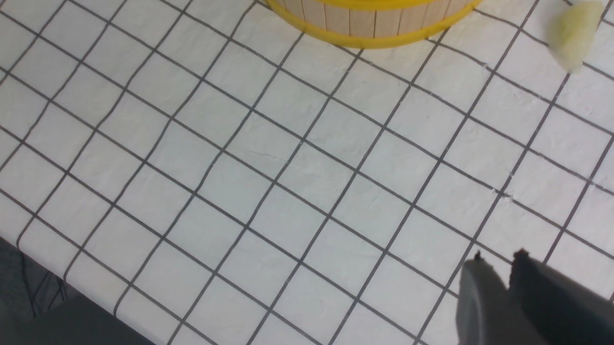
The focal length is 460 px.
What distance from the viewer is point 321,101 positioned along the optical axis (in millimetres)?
358

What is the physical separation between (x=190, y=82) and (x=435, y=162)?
20.1 centimetres

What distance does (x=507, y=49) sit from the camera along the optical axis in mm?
355

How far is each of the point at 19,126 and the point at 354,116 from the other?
10.53 inches

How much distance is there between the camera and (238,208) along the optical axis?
34.4 cm

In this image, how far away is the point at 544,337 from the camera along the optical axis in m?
0.085

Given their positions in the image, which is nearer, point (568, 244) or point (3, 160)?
point (568, 244)

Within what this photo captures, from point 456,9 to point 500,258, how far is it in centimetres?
18.4

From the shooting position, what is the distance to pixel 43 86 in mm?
383

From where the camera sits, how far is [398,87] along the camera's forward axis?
355mm

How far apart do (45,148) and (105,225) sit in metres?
0.083

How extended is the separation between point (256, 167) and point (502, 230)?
18.5 cm

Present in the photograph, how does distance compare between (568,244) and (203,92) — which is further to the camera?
(203,92)

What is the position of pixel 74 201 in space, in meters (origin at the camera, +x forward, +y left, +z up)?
(0.358, 0.178, -0.022)

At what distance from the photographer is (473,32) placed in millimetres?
361

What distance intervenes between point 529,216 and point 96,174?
1.062 feet

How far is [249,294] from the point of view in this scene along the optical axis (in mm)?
329

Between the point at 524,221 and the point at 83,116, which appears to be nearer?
the point at 524,221

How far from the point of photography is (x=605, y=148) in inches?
13.00

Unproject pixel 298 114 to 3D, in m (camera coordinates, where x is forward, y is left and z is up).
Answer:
(0.357, 0.007, 0.045)

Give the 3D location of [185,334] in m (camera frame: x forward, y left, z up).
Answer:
(0.327, 0.086, -0.115)
